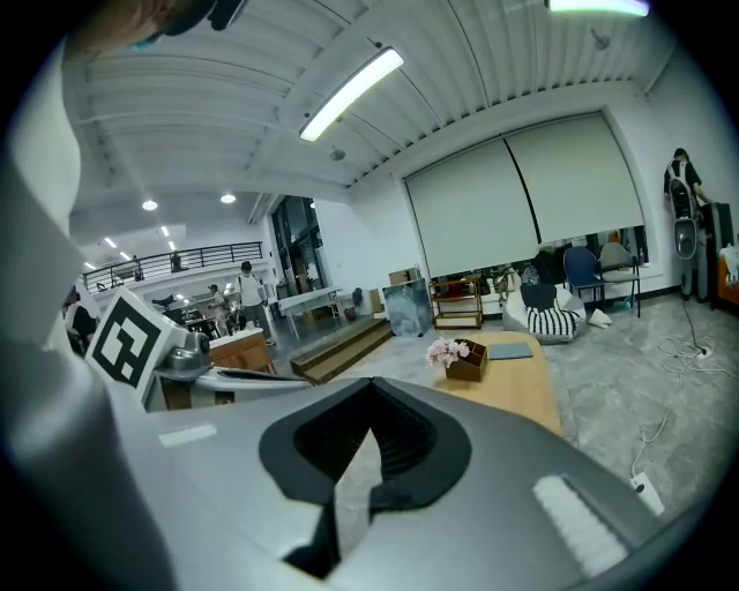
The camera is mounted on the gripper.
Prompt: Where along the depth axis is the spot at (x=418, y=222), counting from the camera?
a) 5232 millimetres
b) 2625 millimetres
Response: b)

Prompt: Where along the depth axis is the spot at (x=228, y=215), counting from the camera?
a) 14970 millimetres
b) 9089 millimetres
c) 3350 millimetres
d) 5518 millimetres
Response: d)

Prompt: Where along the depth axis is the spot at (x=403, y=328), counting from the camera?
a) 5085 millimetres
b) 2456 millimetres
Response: b)

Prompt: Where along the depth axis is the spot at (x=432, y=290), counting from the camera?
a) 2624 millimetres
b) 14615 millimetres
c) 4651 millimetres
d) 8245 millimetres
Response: a)

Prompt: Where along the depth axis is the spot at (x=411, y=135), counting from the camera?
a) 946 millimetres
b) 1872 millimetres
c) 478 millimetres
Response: b)

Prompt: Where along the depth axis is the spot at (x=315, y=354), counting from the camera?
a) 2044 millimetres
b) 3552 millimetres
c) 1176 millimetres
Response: a)

